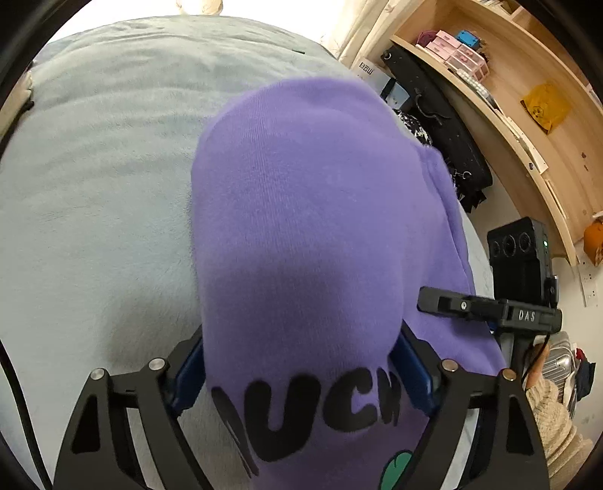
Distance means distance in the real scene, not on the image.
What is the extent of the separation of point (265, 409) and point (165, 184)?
0.621 feet

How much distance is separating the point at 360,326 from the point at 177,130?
260mm

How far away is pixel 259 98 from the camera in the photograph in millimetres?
103

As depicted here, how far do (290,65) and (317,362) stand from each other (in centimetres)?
59.2

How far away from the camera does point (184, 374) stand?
71 mm

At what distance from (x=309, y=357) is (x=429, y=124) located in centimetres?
101.2

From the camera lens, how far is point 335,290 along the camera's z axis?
0.077m

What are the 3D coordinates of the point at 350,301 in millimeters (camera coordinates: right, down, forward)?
(17, 15, 77)

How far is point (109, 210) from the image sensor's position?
0.139 m

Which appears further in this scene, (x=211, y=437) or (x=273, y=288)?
(x=211, y=437)

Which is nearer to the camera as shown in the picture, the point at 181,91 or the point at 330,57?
the point at 181,91

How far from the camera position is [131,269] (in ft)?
0.437

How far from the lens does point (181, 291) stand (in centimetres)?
14.4

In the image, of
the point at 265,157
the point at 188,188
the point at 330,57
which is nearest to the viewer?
the point at 265,157

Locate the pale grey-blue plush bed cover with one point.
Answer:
(94, 188)

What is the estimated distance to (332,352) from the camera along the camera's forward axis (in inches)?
2.84

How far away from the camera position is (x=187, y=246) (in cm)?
16.0

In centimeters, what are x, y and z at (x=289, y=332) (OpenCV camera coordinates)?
(-0.4, 2.5, 7.4)
